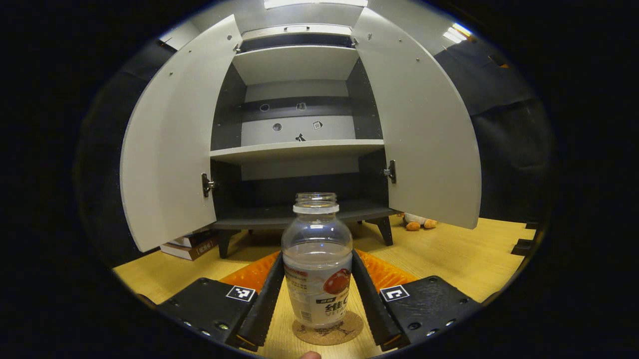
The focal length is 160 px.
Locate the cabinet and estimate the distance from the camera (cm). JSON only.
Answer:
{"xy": [299, 149], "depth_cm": 38.8}

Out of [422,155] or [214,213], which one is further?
[214,213]

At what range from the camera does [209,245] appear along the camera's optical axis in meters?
0.402

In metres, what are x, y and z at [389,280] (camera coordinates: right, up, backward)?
(0.049, -0.078, -0.083)

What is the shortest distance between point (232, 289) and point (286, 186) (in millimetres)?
567

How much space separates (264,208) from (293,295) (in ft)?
1.516

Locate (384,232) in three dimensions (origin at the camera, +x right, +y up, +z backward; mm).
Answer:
(197, -172, -428)

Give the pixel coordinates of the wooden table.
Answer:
(449, 260)

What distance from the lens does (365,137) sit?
0.544m

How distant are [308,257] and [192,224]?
0.897ft

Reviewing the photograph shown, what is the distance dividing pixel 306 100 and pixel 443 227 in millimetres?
836

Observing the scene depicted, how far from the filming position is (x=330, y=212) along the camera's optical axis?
0.125 metres

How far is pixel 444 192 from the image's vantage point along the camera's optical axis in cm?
20.5

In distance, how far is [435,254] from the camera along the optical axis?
0.306 metres

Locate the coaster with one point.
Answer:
(327, 334)

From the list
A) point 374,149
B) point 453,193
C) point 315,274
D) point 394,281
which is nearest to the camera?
point 394,281

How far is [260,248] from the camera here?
0.464 metres

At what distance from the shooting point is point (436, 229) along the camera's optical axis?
0.464 m

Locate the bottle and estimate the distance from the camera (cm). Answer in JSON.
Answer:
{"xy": [318, 264], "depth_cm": 10.7}

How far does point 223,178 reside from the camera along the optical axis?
16.23 inches

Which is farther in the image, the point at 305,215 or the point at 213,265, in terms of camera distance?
the point at 213,265
